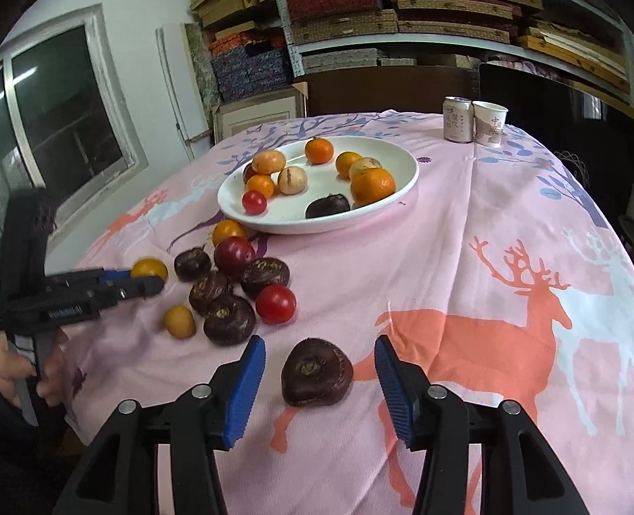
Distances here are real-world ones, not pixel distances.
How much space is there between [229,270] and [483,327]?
209 millimetres

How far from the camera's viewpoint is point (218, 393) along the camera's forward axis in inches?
2.94

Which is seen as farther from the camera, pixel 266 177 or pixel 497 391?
pixel 266 177

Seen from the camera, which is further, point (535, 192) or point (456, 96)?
point (456, 96)

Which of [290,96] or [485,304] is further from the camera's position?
[290,96]

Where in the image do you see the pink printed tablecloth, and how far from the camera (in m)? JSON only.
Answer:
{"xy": [469, 240], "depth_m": 0.219}

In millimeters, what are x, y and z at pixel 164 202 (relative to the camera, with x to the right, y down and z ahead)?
(-290, -108, 436)

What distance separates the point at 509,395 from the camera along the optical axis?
0.361 feet

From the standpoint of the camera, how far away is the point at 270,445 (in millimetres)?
117

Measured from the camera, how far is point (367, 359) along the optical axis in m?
0.155

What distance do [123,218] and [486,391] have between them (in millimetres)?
619

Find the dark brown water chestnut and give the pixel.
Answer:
(315, 379)

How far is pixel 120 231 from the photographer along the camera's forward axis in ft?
1.279

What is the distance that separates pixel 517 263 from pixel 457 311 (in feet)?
0.292

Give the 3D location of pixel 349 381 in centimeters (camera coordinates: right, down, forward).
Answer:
(1.8, 6.9, 13.5)

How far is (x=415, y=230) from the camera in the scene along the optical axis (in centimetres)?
24.8

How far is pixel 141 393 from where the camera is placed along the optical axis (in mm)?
144

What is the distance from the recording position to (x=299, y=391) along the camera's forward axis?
0.128 m

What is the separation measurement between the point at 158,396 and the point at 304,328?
121 millimetres
